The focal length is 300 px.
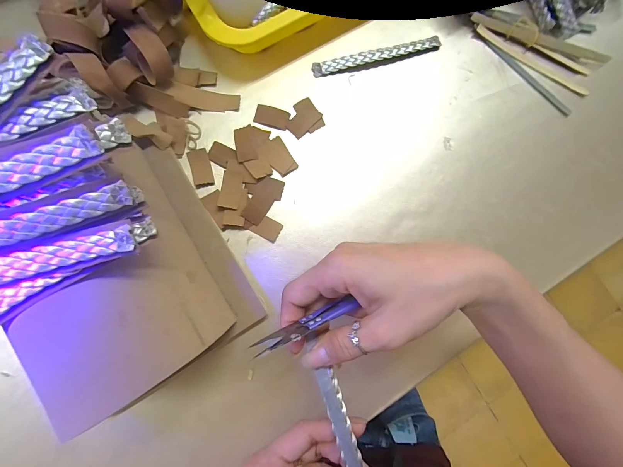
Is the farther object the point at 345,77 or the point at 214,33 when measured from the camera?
the point at 345,77

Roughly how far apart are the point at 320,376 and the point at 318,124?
22.9 centimetres

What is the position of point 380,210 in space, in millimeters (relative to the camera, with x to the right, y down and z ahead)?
(68, -23, 300)

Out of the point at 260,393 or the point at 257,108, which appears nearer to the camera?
the point at 260,393

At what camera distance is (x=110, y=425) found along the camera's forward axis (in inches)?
10.28

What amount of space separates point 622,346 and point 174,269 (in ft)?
5.067

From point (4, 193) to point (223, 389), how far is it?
21.2 cm

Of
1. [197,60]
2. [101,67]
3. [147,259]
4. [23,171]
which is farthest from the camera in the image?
[197,60]

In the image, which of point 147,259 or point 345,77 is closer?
point 147,259

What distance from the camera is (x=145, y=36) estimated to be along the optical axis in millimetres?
261

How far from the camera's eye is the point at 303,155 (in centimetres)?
30.1

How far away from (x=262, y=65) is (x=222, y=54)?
41 mm

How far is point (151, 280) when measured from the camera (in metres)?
0.201

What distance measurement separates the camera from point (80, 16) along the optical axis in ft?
0.882

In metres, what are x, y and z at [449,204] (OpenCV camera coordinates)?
(0.139, -0.029, 0.306)

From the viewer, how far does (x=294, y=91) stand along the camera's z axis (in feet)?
1.010

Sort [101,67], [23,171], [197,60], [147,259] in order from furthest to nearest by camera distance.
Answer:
[197,60] → [101,67] → [147,259] → [23,171]

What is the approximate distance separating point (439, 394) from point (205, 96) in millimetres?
1090

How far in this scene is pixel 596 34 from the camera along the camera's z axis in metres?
0.341

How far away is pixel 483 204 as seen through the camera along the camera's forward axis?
0.311 metres

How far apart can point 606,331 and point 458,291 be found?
4.548 feet

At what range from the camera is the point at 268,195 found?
0.962 feet

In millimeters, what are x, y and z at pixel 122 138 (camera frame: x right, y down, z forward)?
(-110, -55, 176)
